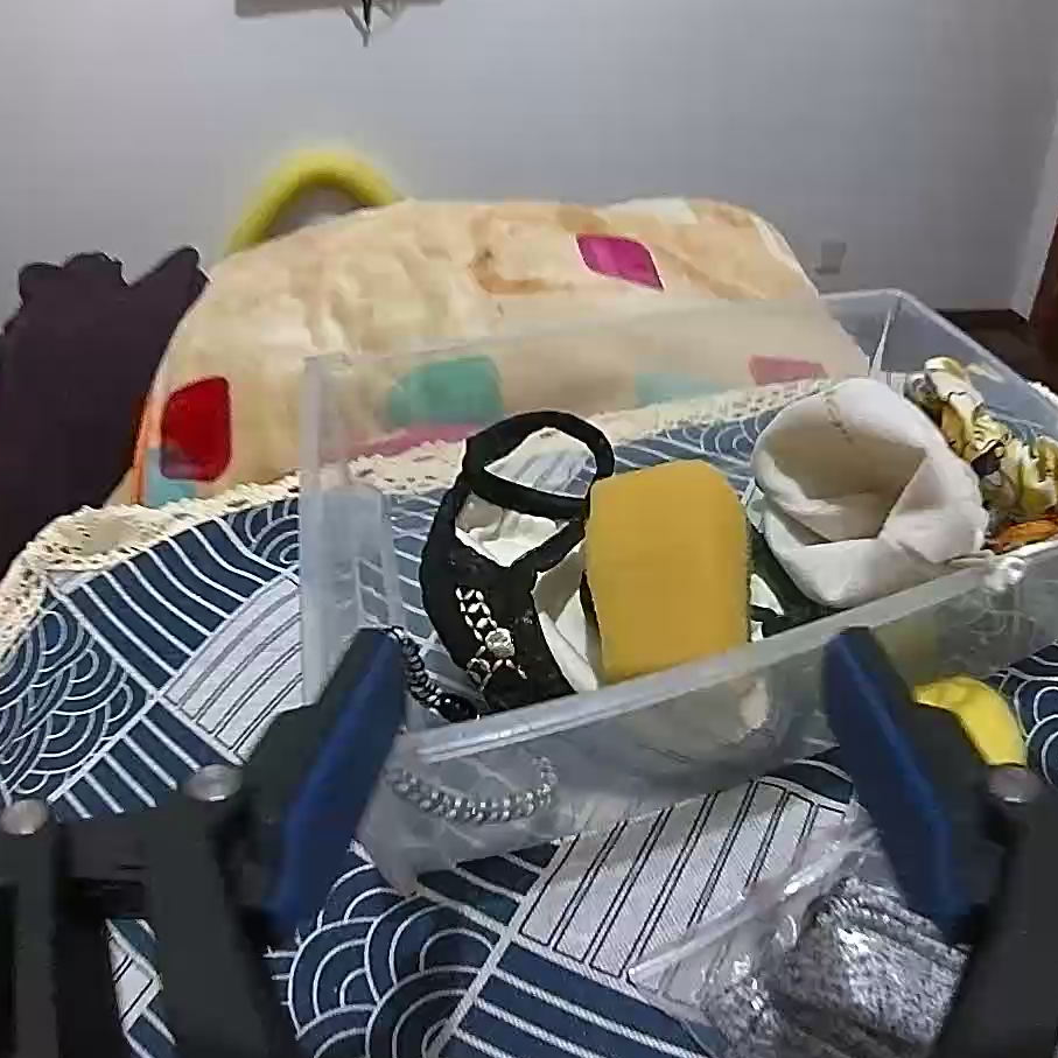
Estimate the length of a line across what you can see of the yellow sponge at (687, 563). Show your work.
True size ≈ 4.4 cm
Edge pixels: (587, 580), (748, 554)
Size in the image = sqrt((748 - 587)^2 + (580 - 554)^2) = 163 px
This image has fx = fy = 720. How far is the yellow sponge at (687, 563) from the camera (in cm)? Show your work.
Distance = focal length * true size / size in the image = 720 * 4.4 / 163 = 19.4 cm
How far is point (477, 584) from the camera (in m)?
0.195
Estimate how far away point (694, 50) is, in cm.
139.1
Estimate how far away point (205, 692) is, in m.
0.207
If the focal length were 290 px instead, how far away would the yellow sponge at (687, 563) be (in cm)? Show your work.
Distance = focal length * true size / size in the image = 290 * 4.4 / 163 = 7.8 cm
